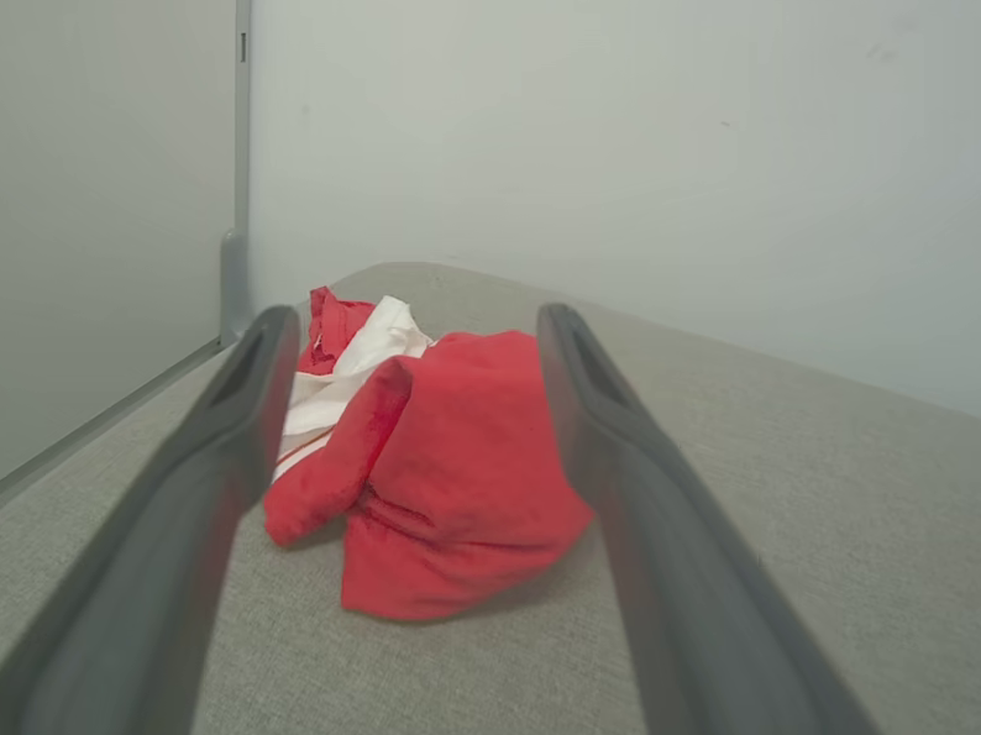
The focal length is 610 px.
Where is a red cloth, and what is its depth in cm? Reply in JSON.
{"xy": [439, 471], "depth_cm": 23.4}
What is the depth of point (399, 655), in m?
0.23
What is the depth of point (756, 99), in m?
0.59
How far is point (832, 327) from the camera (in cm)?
63.1
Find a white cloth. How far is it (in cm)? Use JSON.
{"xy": [389, 335], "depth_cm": 32.8}
